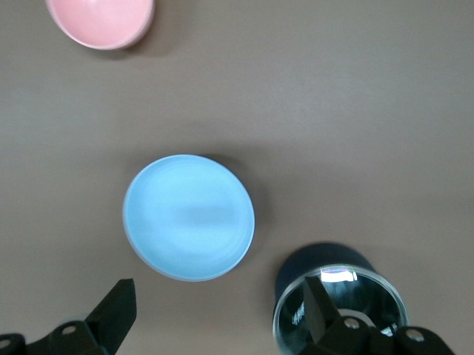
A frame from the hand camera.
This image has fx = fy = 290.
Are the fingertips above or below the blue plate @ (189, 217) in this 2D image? below
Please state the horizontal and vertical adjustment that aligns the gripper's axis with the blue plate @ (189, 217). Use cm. 6.3 to the left / 3.4 down
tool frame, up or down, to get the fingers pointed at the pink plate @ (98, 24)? up
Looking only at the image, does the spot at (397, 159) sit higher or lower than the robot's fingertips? higher
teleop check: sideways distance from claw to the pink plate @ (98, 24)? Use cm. 18.4 to the left
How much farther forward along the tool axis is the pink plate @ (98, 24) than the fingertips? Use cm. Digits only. 26.7
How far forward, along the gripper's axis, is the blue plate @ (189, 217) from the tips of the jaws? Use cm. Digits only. 28.2
